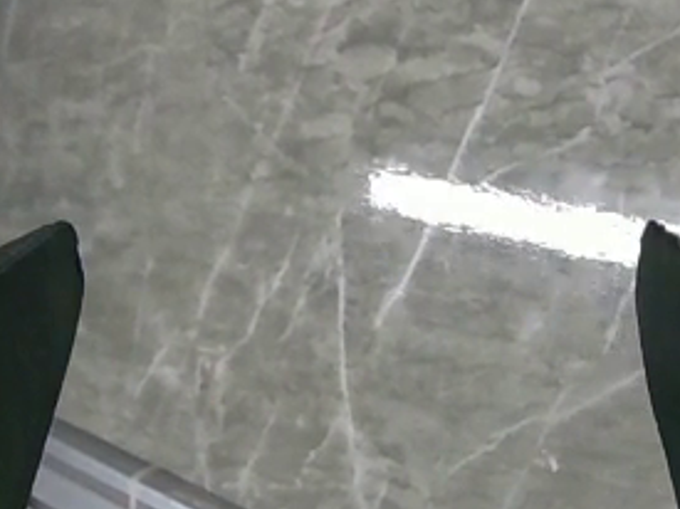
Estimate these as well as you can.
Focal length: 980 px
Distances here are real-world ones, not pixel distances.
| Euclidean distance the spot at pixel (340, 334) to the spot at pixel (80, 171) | 16.5 centimeters |
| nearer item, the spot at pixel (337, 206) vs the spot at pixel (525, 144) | the spot at pixel (525, 144) |
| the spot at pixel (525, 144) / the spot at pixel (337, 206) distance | 8.7 centimeters |
